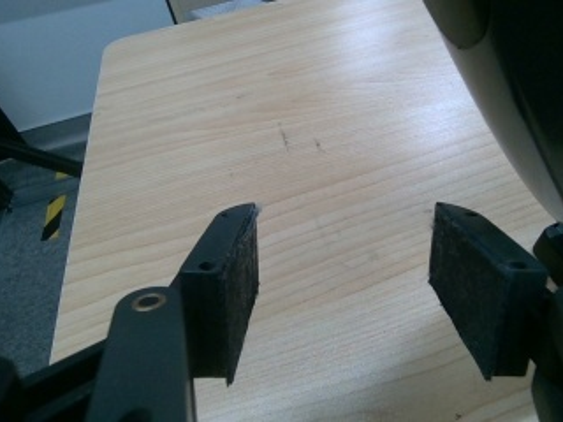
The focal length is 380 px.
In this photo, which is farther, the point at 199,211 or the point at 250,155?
the point at 250,155

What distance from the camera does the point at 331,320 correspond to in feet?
0.587

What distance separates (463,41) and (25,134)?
1.674 m

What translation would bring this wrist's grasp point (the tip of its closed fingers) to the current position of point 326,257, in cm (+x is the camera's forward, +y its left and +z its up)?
(9.1, -0.7, -1.8)

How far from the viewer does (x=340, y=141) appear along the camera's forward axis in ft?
0.880

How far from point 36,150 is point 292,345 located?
1.313m

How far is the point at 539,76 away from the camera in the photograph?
6.9cm

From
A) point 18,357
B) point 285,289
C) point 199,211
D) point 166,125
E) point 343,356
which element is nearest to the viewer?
point 343,356

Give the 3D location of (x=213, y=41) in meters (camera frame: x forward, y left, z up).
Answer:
(0.418, 0.073, 0.184)

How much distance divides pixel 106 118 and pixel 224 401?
0.893 ft

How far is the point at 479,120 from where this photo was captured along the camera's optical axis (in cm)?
25.8

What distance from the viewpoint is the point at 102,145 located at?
316mm

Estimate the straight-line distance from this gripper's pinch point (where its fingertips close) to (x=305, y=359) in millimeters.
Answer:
82

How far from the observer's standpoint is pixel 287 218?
0.746 ft

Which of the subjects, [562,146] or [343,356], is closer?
[562,146]

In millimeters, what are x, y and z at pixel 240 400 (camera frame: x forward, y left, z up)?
(163, 17, -80)

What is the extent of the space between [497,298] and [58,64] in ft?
5.039

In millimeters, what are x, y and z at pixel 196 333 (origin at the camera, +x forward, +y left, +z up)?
(78, 17, -25)

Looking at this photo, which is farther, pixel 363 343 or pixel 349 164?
pixel 349 164

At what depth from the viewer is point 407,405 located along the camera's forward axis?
14.8cm

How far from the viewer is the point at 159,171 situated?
28.1 centimetres

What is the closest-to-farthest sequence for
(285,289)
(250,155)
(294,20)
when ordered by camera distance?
(285,289)
(250,155)
(294,20)

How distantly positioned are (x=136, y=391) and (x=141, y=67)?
1.343 ft

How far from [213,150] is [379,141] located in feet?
0.394

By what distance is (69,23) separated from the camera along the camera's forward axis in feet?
4.034

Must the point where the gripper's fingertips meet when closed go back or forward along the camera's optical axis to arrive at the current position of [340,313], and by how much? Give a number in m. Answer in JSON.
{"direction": "forward", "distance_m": 0.068}

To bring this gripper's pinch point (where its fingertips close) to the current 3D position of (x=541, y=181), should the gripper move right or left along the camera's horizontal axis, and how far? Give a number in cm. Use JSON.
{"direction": "right", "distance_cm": 5.1}
